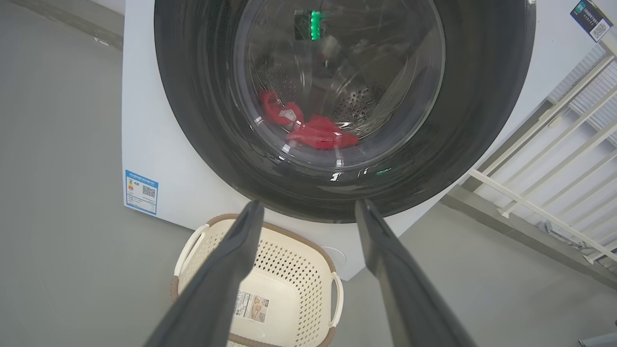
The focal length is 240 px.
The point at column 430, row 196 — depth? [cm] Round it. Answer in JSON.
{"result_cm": 39}
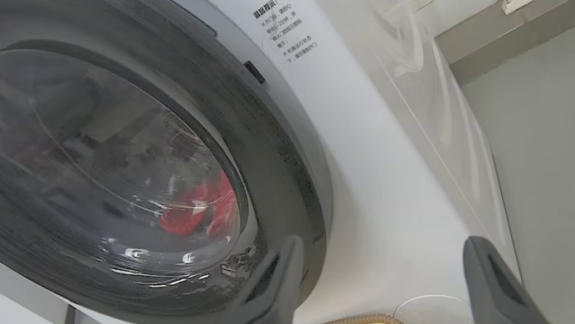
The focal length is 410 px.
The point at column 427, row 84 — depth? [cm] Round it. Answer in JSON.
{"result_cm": 53}
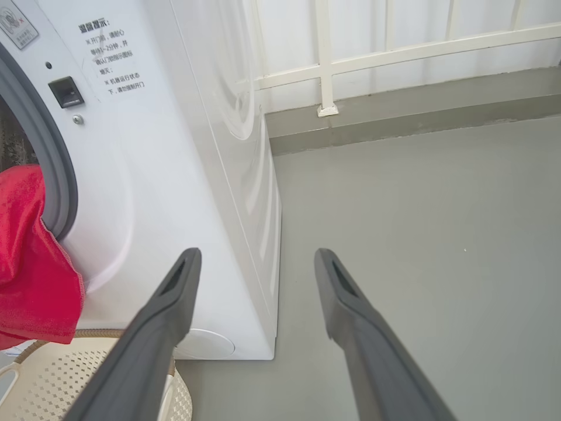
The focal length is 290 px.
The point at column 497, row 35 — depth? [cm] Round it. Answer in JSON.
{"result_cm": 105}
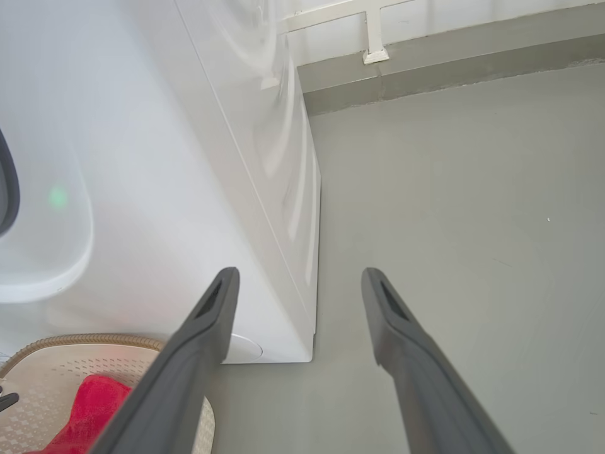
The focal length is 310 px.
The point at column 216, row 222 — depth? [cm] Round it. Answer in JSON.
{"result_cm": 23}
